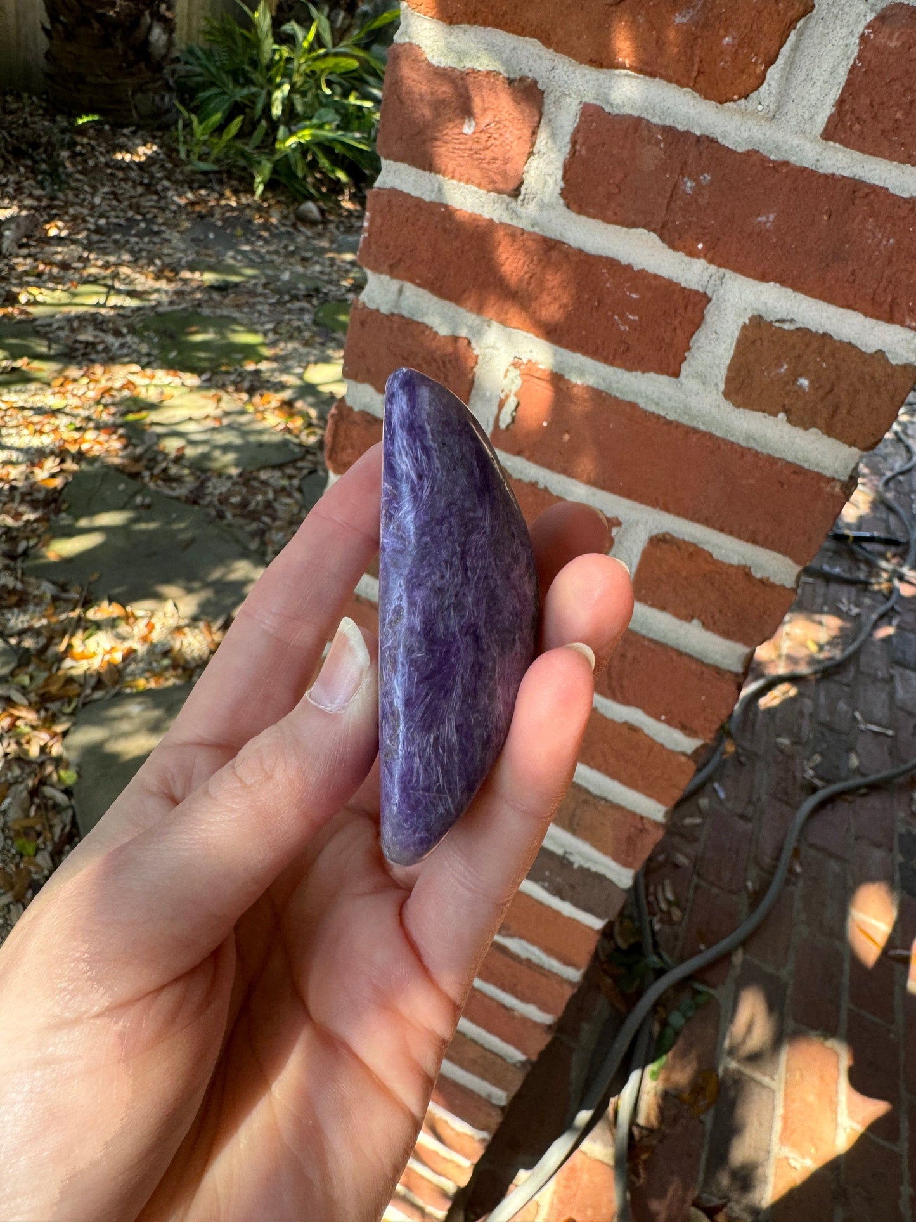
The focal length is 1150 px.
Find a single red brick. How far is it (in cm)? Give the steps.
Location: (668, 466)
Edge pixels: (499, 415), (830, 524)
Size in pixels = sqrt((830 - 499)^2 + (524 - 415)^2) = 348 px
Actual size ≈ 18.5 cm
Distance = focal length * actual size / size in pixels = 1150 * 18.5 / 348 = 61.1 cm
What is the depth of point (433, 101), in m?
0.585
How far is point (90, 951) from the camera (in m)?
0.503
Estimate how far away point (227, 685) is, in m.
0.677
